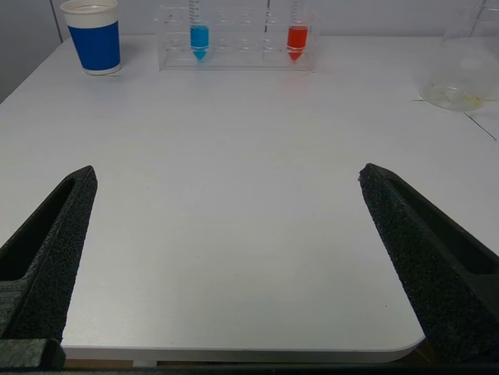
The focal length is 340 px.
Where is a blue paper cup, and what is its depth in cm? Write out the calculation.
Location: (92, 39)
Edge pixels: (72, 38), (118, 35)
Span in the image = sqrt((118 - 72)^2 + (38 - 35)^2) = 46 px
Real span: about 6.4 cm
Depth = focal length * real span / span in the image = 340 * 6.4 / 46 = 47.3 cm
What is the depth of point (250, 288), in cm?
23.6
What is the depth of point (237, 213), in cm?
29.0
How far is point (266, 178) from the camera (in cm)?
32.5
